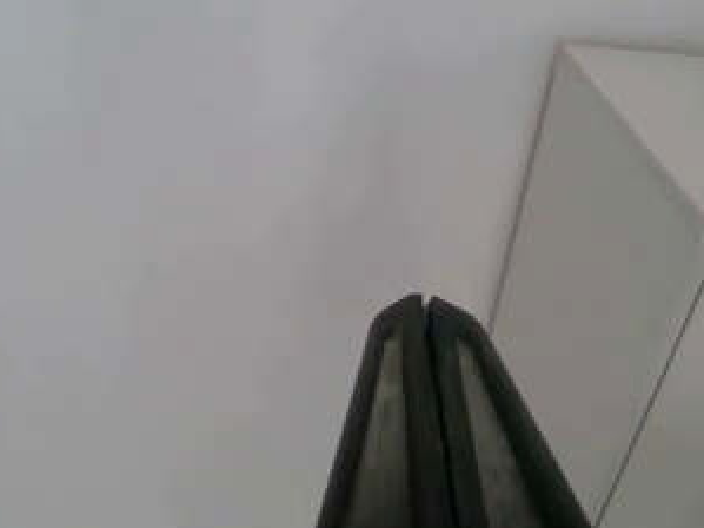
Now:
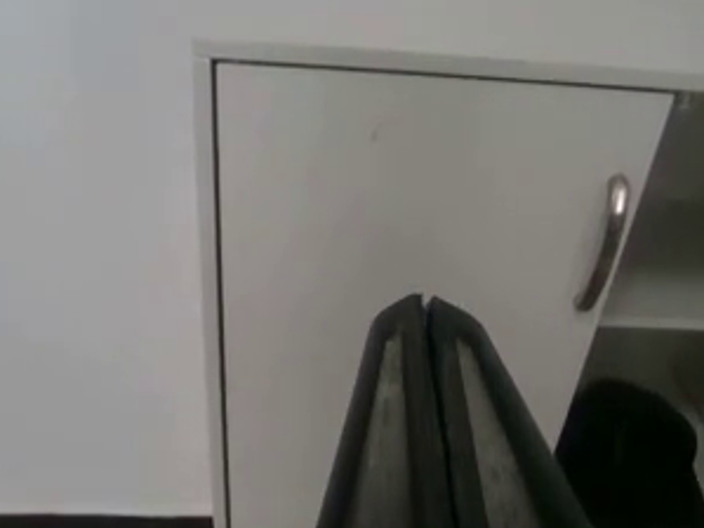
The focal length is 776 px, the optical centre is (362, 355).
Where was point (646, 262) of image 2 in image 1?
out of view
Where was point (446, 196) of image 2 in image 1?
out of view
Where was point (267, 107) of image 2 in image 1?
out of view
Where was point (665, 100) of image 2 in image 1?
out of view
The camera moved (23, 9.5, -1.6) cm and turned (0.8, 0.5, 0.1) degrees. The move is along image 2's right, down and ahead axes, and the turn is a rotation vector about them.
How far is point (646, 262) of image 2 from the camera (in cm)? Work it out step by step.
Same point in image 1: out of view, so can't triangulate
Depth by eye ~ 66.1 cm
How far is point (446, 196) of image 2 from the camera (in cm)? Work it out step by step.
Same point in image 1: out of view, so can't triangulate
Depth by eye ~ 42.1 cm
